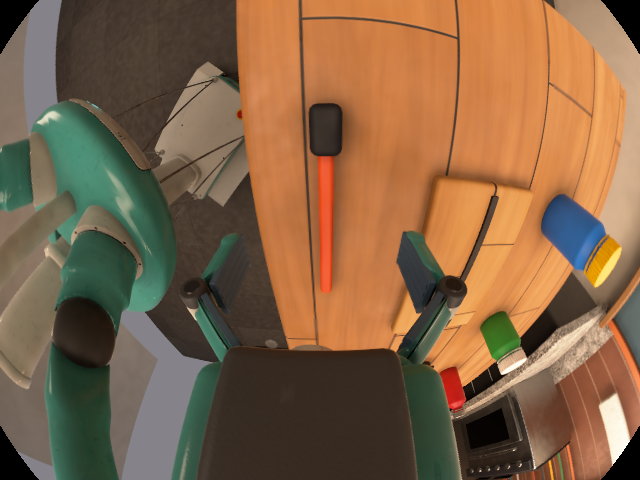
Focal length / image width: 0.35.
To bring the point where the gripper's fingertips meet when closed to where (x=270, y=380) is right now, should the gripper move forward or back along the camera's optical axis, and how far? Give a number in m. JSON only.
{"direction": "back", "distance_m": 0.107}

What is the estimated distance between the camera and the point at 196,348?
238.4 cm

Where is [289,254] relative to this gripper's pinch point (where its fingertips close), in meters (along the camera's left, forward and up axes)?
(0.032, 0.082, -0.010)

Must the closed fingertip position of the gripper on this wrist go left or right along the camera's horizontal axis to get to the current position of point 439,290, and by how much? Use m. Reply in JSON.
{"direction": "right", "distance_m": 0.052}

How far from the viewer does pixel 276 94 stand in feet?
0.442

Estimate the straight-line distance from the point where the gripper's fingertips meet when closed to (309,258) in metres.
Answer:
0.086

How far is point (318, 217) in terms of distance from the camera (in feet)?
0.635

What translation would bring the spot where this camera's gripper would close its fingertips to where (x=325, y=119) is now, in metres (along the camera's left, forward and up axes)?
(-0.002, -0.011, 0.080)

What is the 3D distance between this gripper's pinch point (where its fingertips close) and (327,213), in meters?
0.049

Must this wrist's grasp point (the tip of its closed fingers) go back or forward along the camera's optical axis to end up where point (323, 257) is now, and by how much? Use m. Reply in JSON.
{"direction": "forward", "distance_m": 0.068}

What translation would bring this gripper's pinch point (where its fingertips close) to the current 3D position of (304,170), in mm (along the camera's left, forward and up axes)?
(14, 33, 59)

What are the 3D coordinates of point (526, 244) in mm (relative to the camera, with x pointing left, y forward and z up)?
(-273, 205, -6)

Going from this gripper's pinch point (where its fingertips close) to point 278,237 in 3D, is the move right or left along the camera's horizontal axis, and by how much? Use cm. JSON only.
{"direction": "left", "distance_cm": 4.1}

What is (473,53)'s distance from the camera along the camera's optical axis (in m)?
0.101

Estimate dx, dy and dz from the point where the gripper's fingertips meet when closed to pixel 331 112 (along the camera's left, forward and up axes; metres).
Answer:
(-0.005, -0.014, 0.084)

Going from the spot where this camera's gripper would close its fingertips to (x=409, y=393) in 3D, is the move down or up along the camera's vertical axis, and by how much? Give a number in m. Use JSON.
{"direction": "down", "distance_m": 0.033}

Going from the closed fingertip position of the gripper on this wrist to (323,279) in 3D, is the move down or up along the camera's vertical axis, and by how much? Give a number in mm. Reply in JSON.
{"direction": "down", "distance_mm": 35}

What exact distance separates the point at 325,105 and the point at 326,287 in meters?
0.170
